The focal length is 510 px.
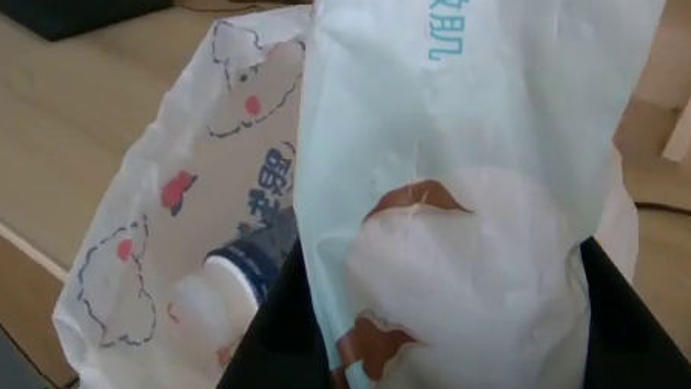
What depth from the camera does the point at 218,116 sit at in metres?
0.333

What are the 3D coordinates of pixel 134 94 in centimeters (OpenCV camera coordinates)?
(-21.6, -10.2, 55.9)

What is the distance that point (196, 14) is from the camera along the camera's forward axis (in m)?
0.725

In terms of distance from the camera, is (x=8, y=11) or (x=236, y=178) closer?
(x=236, y=178)

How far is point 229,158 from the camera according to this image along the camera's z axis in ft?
1.168

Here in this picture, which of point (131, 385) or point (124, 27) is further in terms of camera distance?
point (124, 27)

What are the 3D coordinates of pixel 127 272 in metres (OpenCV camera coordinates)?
(-0.112, 0.041, 0.273)

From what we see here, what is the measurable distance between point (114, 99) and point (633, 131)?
0.543 meters

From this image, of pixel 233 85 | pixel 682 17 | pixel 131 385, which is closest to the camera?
pixel 131 385

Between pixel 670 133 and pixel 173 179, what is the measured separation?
0.491 meters

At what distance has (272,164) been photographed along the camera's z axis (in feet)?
1.272

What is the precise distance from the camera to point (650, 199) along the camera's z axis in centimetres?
43.1

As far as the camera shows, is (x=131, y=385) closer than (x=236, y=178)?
Yes

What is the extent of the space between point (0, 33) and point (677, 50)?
30.78 inches

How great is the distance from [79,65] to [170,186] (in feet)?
1.271

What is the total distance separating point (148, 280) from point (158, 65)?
387 mm

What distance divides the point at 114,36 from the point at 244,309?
0.516 meters

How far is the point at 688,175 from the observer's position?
1.502 ft

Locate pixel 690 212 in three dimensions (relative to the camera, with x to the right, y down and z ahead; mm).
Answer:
(306, 15, 415)

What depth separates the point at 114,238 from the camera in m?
0.266

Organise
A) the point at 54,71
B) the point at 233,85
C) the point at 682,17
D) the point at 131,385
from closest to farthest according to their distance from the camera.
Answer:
the point at 131,385 < the point at 233,85 < the point at 682,17 < the point at 54,71

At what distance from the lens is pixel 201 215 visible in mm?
333

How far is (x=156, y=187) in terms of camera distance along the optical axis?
0.292 metres
